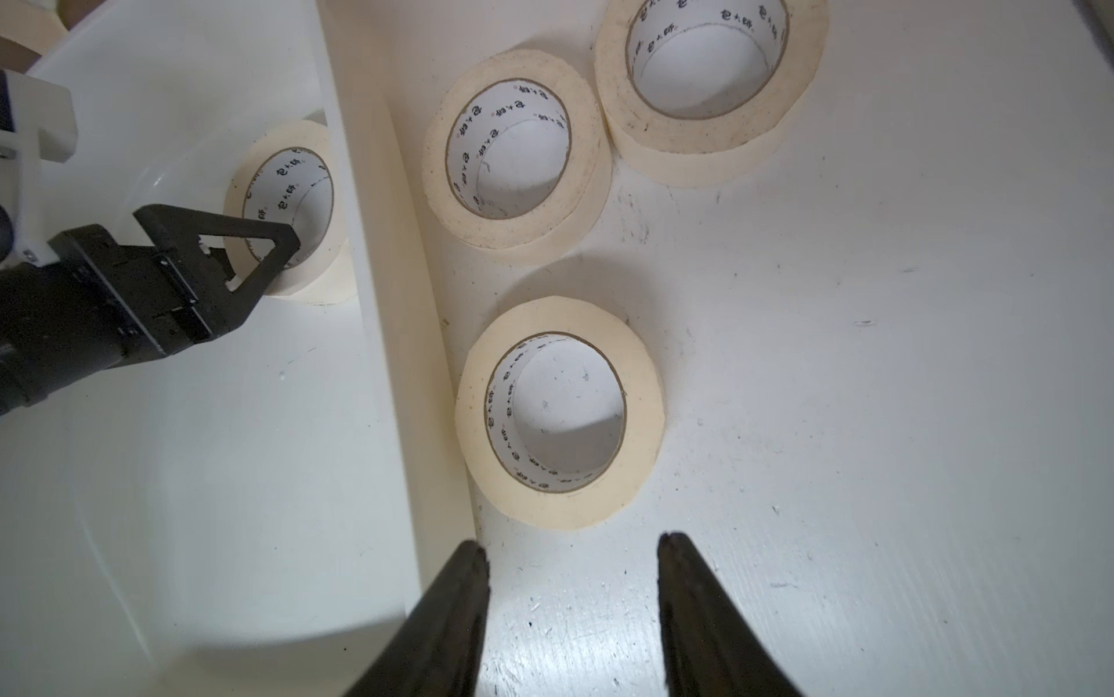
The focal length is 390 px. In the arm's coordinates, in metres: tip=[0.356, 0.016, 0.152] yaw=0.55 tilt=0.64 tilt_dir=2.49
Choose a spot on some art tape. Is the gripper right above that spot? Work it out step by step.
Art tape: pixel (554, 485)
Going straight down, the gripper lands at: (617, 478)
Gap right in the image ≈ -0.037 m
Gap up in the image ≈ -0.008 m
Image right, in the arm's axes = (cos(yaw), sin(yaw)) = (cos(0.55), sin(0.55)) = (0.853, 0.523)
Image up, in the arm's axes = (-sin(yaw), cos(yaw)) = (-0.523, 0.853)
Move = gap right × image right + gap up × image up = -0.037 × (0.853, 0.523) + (-0.008) × (-0.523, 0.853) = (-0.027, -0.026) m
New position = tip + move = (0.356, 0.016) + (-0.027, -0.026) = (0.329, -0.010) m
Distance to move = √((-0.027)² + (-0.026)²) = 0.037 m
Lined up (within 0.02 m)? 0.037 ≥ 0.02, so no
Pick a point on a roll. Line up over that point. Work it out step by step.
Roll: pixel (516, 158)
Going straight down, the gripper lands at: (617, 478)
Gap right in the image ≈ -0.072 m
Gap up in the image ≈ 0.188 m
Image right, in the arm's axes = (cos(yaw), sin(yaw)) = (cos(0.55), sin(0.55)) = (0.853, 0.523)
Image up, in the arm's axes = (-sin(yaw), cos(yaw)) = (-0.523, 0.853)
Move = gap right × image right + gap up × image up = -0.072 × (0.853, 0.523) + 0.188 × (-0.523, 0.853) = (-0.160, 0.123) m
New position = tip + move = (0.356, 0.016) + (-0.160, 0.123) = (0.196, 0.139) m
Distance to move = √((-0.160)² + 0.123²) = 0.202 m
Already lined up (within 0.02 m)? 0.202 ≥ 0.02, so no
